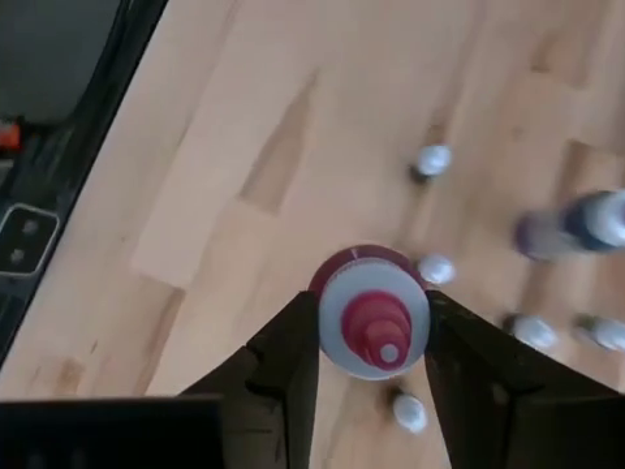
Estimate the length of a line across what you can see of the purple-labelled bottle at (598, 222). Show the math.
Actual size ≈ 3.2 cm
Opposite edges: (594, 193), (602, 251)
Size in pixels = √((602 - 594)² + (251 - 193)²) = 59 px
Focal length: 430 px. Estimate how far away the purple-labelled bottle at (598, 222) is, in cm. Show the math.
Depth = focal length · actual size / size in pixels = 430 · 3.2 / 59 = 23.3 cm
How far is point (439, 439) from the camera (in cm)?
28.9
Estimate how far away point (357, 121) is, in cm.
31.1
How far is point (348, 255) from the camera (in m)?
0.114
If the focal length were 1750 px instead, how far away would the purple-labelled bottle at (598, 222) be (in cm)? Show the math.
Depth = focal length · actual size / size in pixels = 1750 · 3.2 / 59 = 94.9 cm
